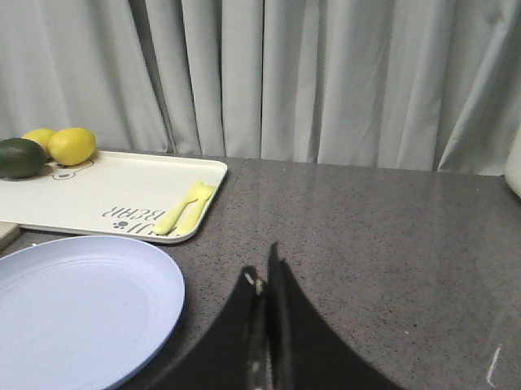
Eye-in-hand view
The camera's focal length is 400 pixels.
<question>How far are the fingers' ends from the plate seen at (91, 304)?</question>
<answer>Measured from the fingertips, the plate seen at (91, 304) is 36.1 cm away.</answer>
